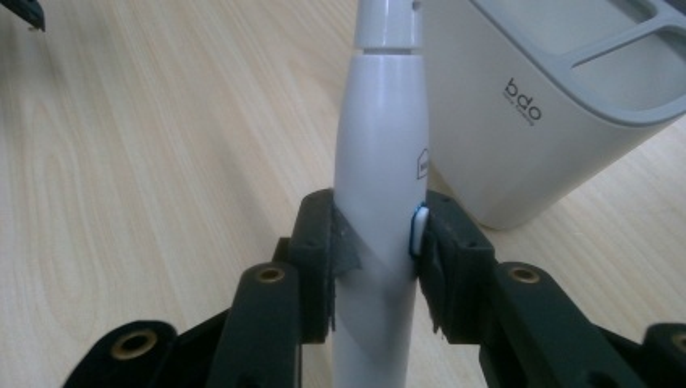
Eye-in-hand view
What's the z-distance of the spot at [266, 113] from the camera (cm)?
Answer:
It's roughly 25.1 cm from the lens.
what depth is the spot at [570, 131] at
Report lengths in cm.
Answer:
The spot at [570, 131] sits about 13.1 cm away.
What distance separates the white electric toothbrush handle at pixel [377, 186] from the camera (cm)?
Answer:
About 8.5 cm.
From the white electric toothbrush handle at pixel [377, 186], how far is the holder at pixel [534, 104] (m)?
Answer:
Just about 0.092 m.
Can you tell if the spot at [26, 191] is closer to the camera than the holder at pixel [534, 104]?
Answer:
no
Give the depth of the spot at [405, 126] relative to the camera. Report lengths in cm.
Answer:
The depth is 8.3 cm.
